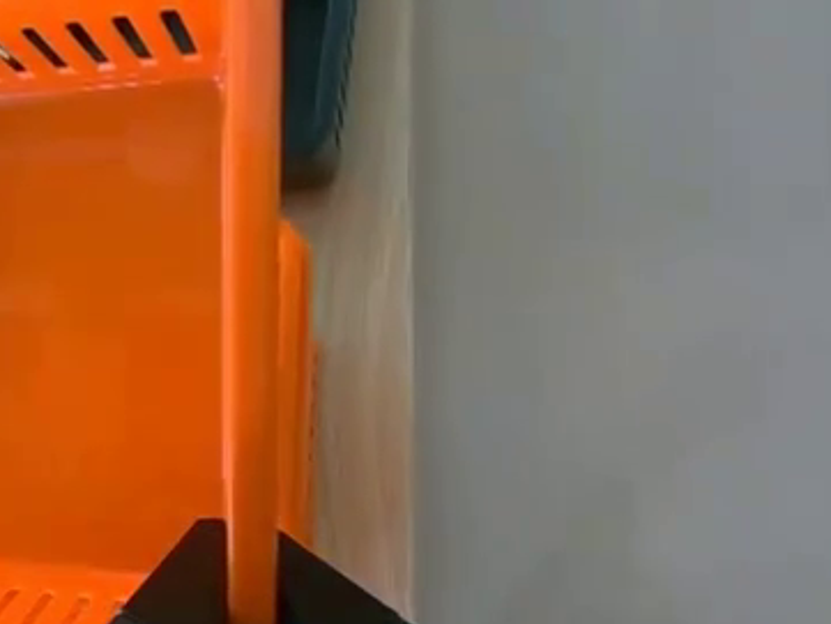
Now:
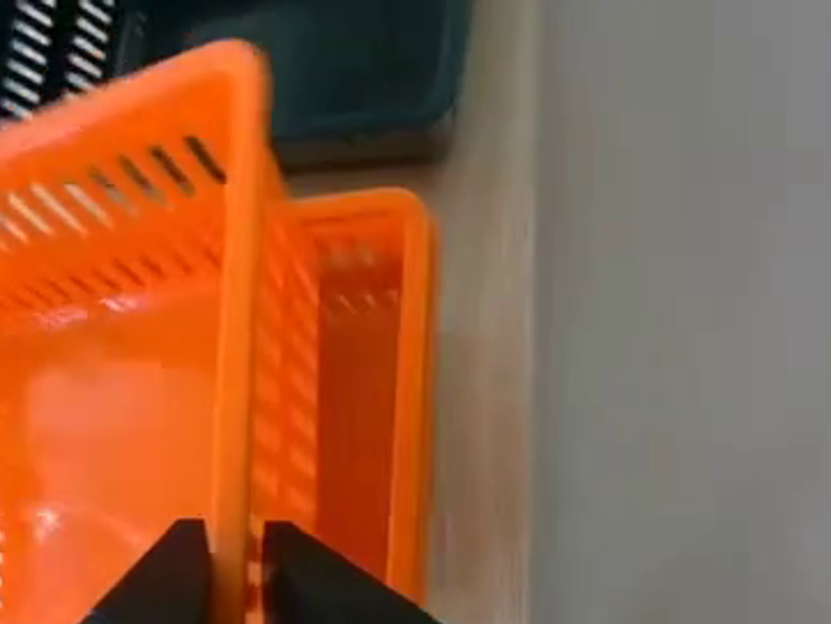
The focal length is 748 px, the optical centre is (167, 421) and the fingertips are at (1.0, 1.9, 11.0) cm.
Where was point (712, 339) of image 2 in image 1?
[574, 346]
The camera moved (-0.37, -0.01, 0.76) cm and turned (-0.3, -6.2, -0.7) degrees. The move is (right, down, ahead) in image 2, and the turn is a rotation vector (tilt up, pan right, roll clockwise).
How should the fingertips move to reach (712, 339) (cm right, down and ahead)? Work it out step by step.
In image 1: (574, 346)
Lens distortion: small, but the parallax is too slight for a reliable depth
Depth by eye: about 21.1 cm
Right of the camera: about 15.6 cm
Down from the camera: about -2.3 cm
Offset = (right, down, depth) - fingertips = (15.6, -2.3, 21.1) - (1.0, 1.9, 11.0) = (14.6, -4.2, 10.1) cm
Between the fingers? no
